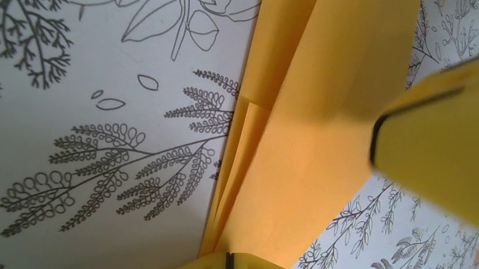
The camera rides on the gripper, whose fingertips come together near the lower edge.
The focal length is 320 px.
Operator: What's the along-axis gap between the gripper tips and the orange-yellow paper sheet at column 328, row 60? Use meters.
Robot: The orange-yellow paper sheet at column 328, row 60 is 0.045 m ahead.
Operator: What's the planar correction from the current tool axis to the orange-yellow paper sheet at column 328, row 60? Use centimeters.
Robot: It's 3.6 cm to the right and 5.3 cm up.
